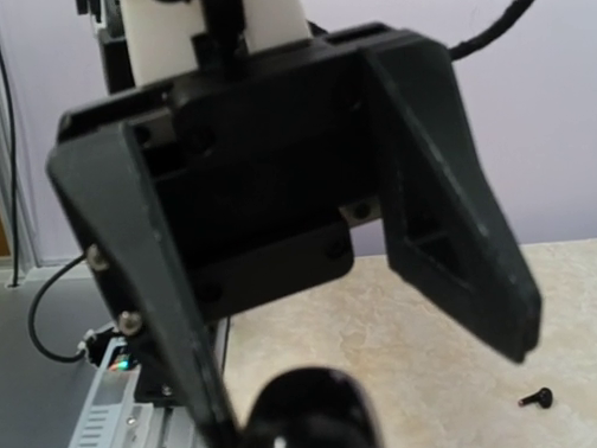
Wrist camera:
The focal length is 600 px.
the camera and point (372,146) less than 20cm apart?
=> Yes
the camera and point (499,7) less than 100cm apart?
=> Yes
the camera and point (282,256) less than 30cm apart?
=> Yes
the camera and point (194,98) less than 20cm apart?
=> Yes
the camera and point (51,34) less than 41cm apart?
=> No
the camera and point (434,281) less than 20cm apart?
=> Yes
